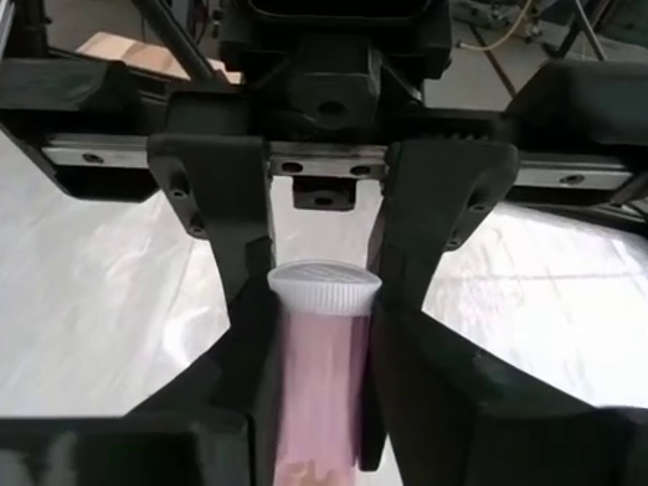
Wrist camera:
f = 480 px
> Along the viewing direction, how far away is the point at (238, 106)?
about 11.5 cm
> 13 cm — is the point at (122, 275) closer than that to the camera? Return a boolean.
false
> which of the point at (351, 345) and the point at (387, 472) does the camera see from farther away
the point at (387, 472)
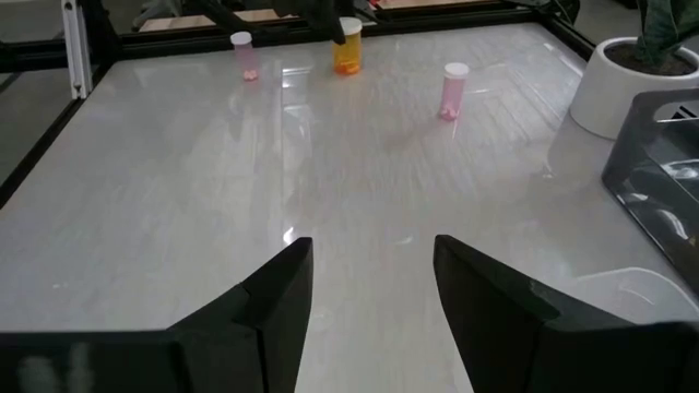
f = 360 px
> Along the viewing direction, how far away is the point at (344, 323)?
about 25.7 cm
> 18 cm — is the point at (535, 96) closer than that to the camera? Return a boolean.
false
> which of the point at (377, 344) and the point at (293, 333) does the camera see from farther away
the point at (377, 344)
